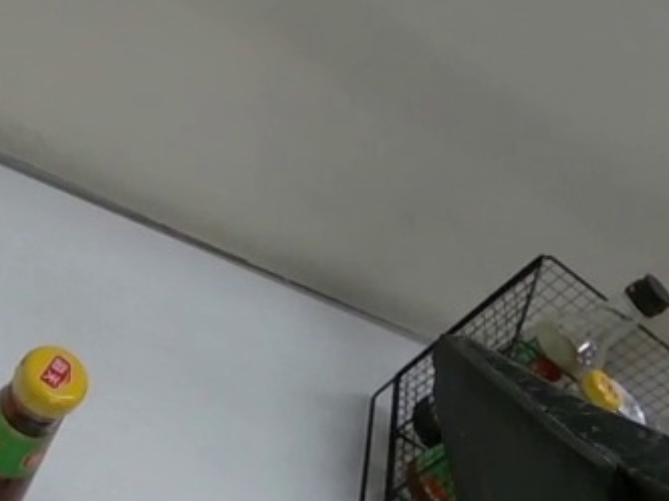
<question>Estimate depth: point (408, 395). (Unit: inches) Format: JSON</question>
<answer>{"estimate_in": 31.6}</answer>
<question>What distance is point (609, 153) from the camera at? (Unit: inches) Format: JSON</question>
<answer>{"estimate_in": 33.1}</answer>
<question>How far back from the lens is point (629, 176)? (Unit: inches) Format: JSON</question>
<answer>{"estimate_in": 34.1}</answer>
<question>Looking at this photo, what's the depth of point (37, 427)? (Unit: inches) Format: JSON</question>
<answer>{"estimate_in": 13.5}</answer>
<question>How far are point (408, 395) and point (369, 210) from each other? (Unit: inches) Format: JSON</question>
<answer>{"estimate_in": 7.6}</answer>
<question>Is point (107, 361) more remote from the camera than point (369, 210)? Format: JSON</question>
<answer>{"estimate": false}</answer>
